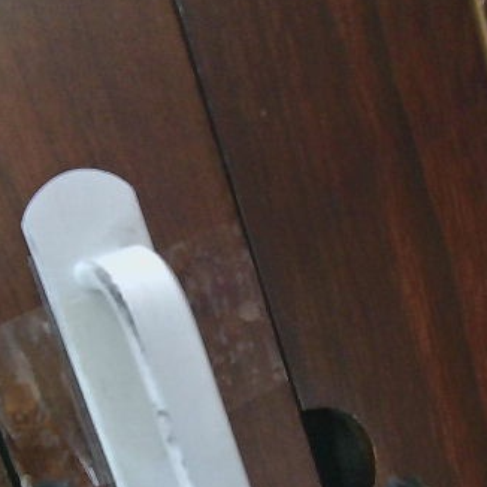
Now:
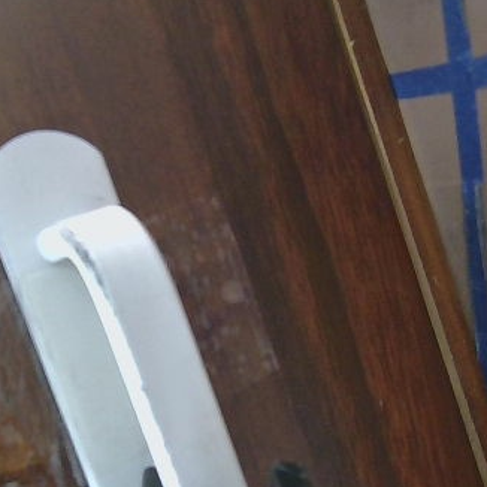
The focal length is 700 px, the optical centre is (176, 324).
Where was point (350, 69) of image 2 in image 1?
[479, 32]
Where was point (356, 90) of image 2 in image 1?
[484, 57]
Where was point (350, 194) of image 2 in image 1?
[472, 181]
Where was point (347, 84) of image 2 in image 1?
[475, 50]
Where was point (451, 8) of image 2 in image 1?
out of view
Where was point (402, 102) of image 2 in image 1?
out of view
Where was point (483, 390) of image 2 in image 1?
out of view
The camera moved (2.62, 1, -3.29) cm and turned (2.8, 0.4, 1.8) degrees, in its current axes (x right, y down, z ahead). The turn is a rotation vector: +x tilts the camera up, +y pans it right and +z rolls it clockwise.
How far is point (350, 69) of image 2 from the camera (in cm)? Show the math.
Same point in image 1: (479, 32)
Lens distortion: small
Corrected for the turn = (479, 32) rotated by (-2.8, -0.4, -1.8) degrees = (459, 63)
Disparity in x = 459 - 350 = 109 px
Pixels from centre = 459 - 176 = 283 px
Depth = (focal length * move right - pixels from centre * move ahead) / disparity = (700 * 2.62 - 283 * (-3.29)) / 109 = (1834 - (-931.07)) / 109 = 2765.07 / 109 = 25.4 cm
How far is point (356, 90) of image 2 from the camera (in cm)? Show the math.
Same point in image 1: (484, 57)
Lens distortion: small
Corrected for the turn = (484, 57) rotated by (-2.8, -0.4, -1.8) degrees = (465, 87)
Disparity in x = 465 - 356 = 109 px
Pixels from centre = 465 - 176 = 289 px
Depth = (focal length * move right - pixels from centre * move ahead) / disparity = (700 * 2.62 - 289 * (-3.29)) / 109 = (1834 - (-950.81)) / 109 = 2784.81 / 109 = 25.5 cm
